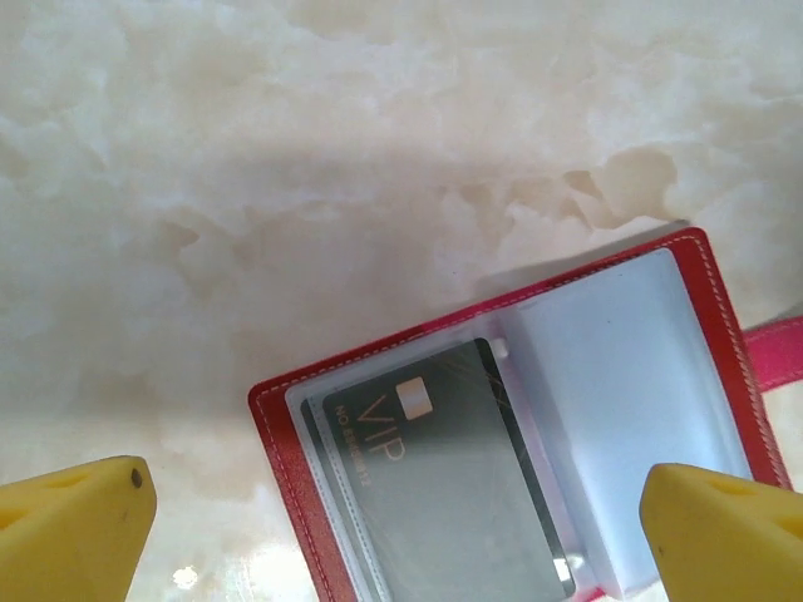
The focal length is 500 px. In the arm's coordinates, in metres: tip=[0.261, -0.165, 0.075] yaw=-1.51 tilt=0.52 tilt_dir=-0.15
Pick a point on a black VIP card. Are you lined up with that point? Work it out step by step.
Black VIP card: pixel (456, 526)
Spot straight below the gripper: (375, 430)
Offset right in the image ≈ 0.024 m
Offset up in the image ≈ -0.029 m
Image right, in the arm's axes = (cos(yaw), sin(yaw)) = (cos(-1.51), sin(-1.51)) = (0.061, -0.998)
Image up, in the arm's axes = (-sin(yaw), cos(yaw)) = (0.998, 0.061)
Move = offset right * image right + offset up * image up = 0.024 * (0.061, -0.998) + (-0.029) * (0.998, 0.061) = (-0.027, -0.026) m
New position = tip + move = (0.261, -0.165) + (-0.027, -0.026) = (0.234, -0.191) m
Distance to move = sqrt((-0.027)^2 + (-0.026)^2) = 0.037 m
Lined up (within 0.02 m)? 0.037 >= 0.02, so no
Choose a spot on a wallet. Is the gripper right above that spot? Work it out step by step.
Wallet: pixel (467, 457)
Spot straight below the gripper: (375, 430)
Offset right in the image ≈ 0.028 m
Offset up in the image ≈ -0.008 m
Image right, in the arm's axes = (cos(yaw), sin(yaw)) = (cos(-1.51), sin(-1.51)) = (0.061, -0.998)
Image up, in the arm's axes = (-sin(yaw), cos(yaw)) = (0.998, 0.061)
Move = offset right * image right + offset up * image up = 0.028 * (0.061, -0.998) + (-0.008) * (0.998, 0.061) = (-0.006, -0.028) m
New position = tip + move = (0.261, -0.165) + (-0.006, -0.028) = (0.255, -0.193) m
Distance to move = sqrt((-0.006)^2 + (-0.028)^2) = 0.029 m
Lined up (within 0.02 m)? 0.029 >= 0.02, so no
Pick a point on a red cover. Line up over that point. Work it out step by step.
Red cover: pixel (690, 247)
Spot straight below the gripper: (375, 430)
Offset right in the image ≈ 0.105 m
Offset up in the image ≈ 0.058 m
Image right, in the arm's axes = (cos(yaw), sin(yaw)) = (cos(-1.51), sin(-1.51)) = (0.061, -0.998)
Image up, in the arm's axes = (-sin(yaw), cos(yaw)) = (0.998, 0.061)
Move = offset right * image right + offset up * image up = 0.105 * (0.061, -0.998) + 0.058 * (0.998, 0.061) = (0.064, -0.101) m
New position = tip + move = (0.261, -0.165) + (0.064, -0.101) = (0.325, -0.266) m
Distance to move = sqrt(0.064^2 + (-0.101)^2) = 0.120 m
Lined up to begin with (within 0.02 m)? 0.120 >= 0.02, so no
